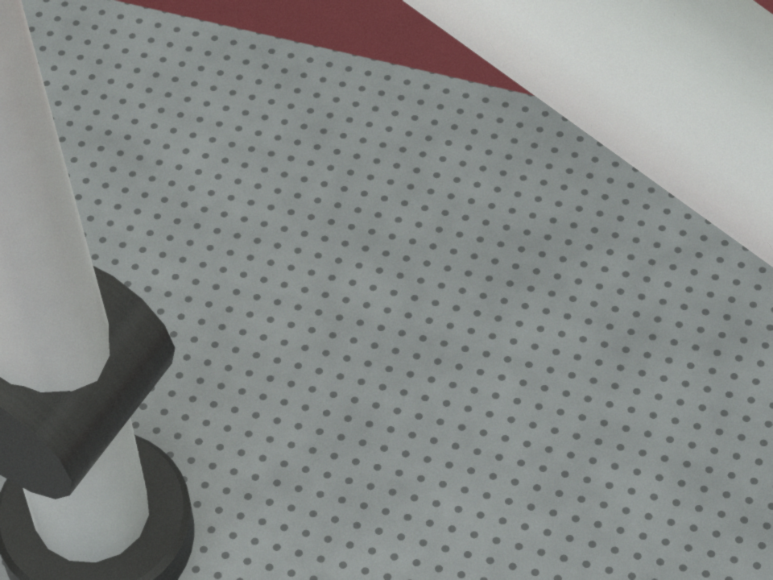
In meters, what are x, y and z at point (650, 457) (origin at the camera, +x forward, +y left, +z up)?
(1.487, -0.164, -0.104)

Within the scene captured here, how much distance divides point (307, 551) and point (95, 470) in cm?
17.8

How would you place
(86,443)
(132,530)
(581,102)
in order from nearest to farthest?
(581,102), (86,443), (132,530)

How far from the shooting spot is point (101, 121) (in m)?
1.64

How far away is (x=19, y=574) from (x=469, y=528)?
10.71 inches

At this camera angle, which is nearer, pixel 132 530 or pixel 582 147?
pixel 132 530

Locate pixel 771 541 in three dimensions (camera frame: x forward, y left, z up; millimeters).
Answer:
(1453, -234, -153)

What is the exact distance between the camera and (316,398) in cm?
151.6

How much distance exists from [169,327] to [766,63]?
0.82 metres

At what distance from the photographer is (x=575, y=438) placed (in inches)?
58.89

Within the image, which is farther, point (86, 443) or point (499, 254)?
point (499, 254)

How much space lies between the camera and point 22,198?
3.699ft

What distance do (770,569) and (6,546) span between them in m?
0.46

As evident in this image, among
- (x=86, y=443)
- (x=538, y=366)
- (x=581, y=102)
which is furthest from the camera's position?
(x=538, y=366)

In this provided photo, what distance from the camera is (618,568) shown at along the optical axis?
144.6cm

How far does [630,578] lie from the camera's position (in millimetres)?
1441

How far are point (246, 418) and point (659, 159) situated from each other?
75.0 cm

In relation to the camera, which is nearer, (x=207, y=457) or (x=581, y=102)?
(x=581, y=102)

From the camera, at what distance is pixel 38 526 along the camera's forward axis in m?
1.41

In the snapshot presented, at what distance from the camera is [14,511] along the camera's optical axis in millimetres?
1436

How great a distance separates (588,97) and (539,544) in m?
0.70

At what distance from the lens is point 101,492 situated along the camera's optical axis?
53.32 inches

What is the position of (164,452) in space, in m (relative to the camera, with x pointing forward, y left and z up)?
(1.461, 0.135, -0.099)
